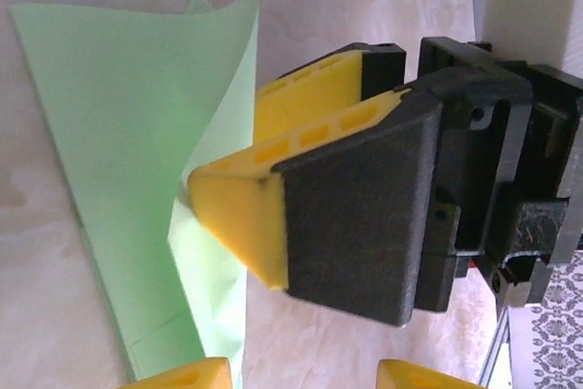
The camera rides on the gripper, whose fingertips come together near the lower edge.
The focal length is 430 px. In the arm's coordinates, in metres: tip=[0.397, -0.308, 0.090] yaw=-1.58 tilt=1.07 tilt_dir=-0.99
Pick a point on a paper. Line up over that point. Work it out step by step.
Paper: at (146, 94)
Going straight down, the gripper lands at: (111, 340)
Error right in the picture ≈ 0.008 m
Error up in the picture ≈ 0.080 m
Picture right, in the arm's axes = (cos(yaw), sin(yaw)) = (cos(-1.58), sin(-1.58)) = (-0.009, -1.000)
Picture up, in the arm's axes = (-sin(yaw), cos(yaw)) = (1.000, -0.009)
Move = error right × picture right + error up × picture up = 0.008 × (-0.009, -1.000) + 0.080 × (1.000, -0.009) = (0.080, -0.009) m
Goal = tip + move = (0.397, -0.308) + (0.080, -0.009) = (0.477, -0.317) m
Distance to move = √(0.080² + (-0.009)²) = 0.081 m
Lined up before the move (within 0.02 m)? 0.081 ≥ 0.02, so no
